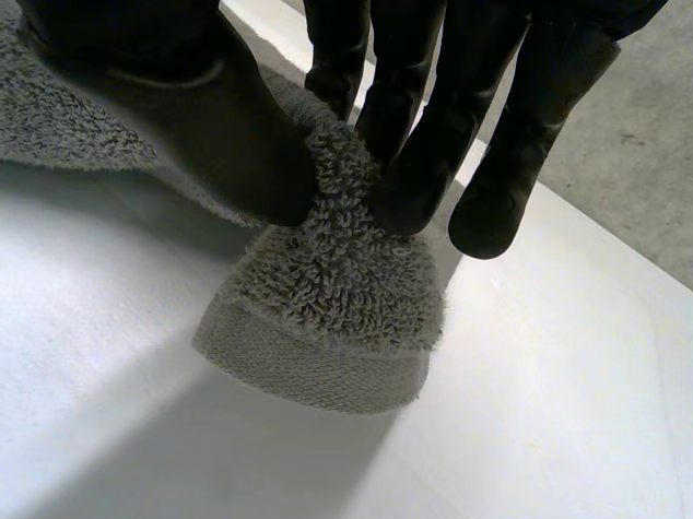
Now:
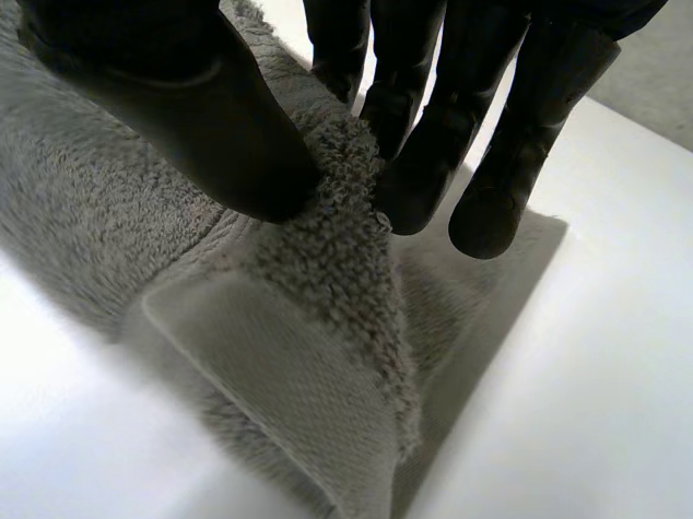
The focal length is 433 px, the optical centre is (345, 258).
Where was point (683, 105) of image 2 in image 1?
[571, 167]
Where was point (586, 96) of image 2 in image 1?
hidden
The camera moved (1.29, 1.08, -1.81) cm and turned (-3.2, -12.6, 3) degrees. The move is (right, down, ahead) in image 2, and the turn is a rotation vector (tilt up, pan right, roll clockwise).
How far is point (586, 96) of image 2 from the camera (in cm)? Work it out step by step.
In image 1: hidden, so can't triangulate
Depth by eye ≈ 57.6 cm
